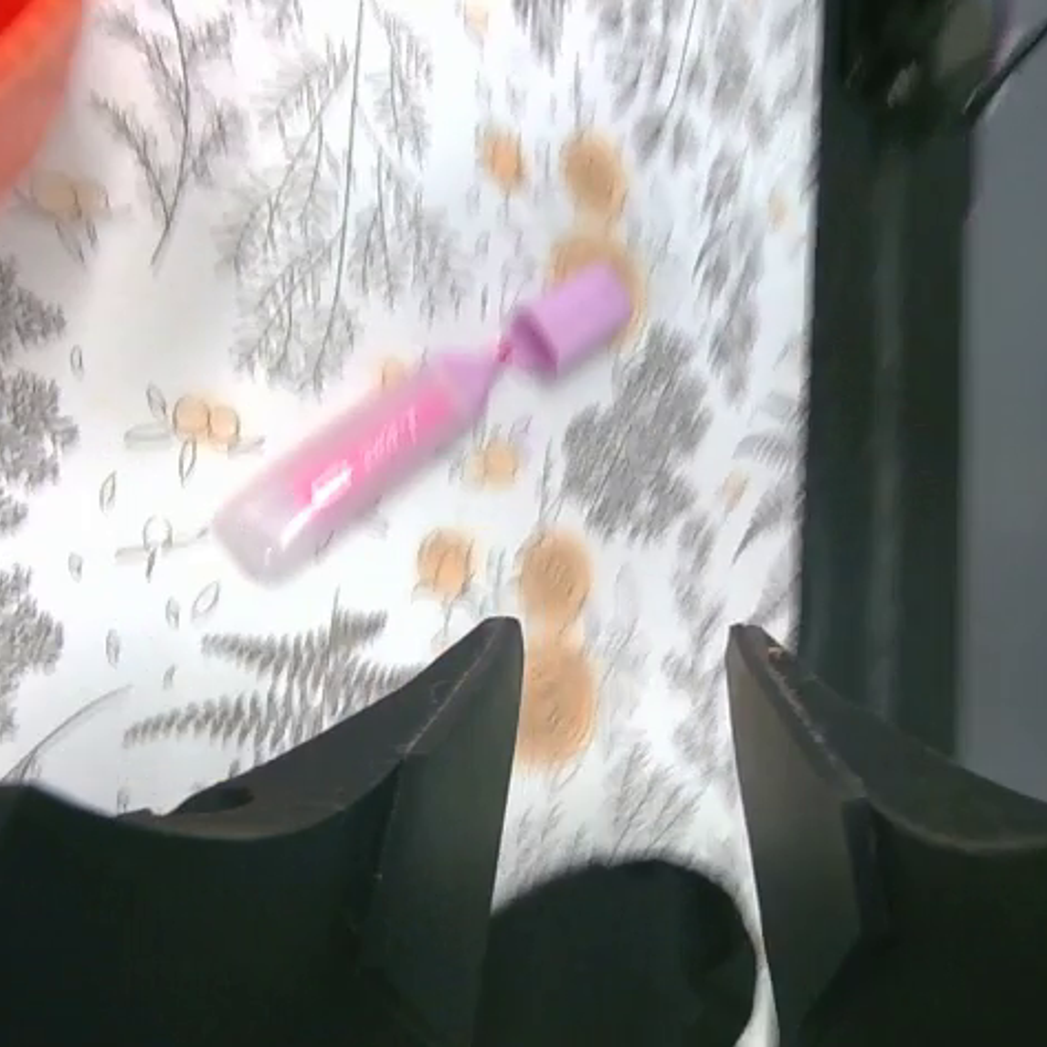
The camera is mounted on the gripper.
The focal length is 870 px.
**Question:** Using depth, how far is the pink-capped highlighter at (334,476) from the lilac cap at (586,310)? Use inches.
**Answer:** 4.0 in

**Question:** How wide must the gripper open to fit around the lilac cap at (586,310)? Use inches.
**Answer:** 1.0 in

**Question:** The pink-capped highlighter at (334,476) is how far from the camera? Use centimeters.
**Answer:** 24.2 cm

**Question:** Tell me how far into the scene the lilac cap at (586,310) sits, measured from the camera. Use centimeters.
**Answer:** 28.9 cm

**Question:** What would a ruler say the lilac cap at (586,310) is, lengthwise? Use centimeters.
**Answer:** 4.7 cm

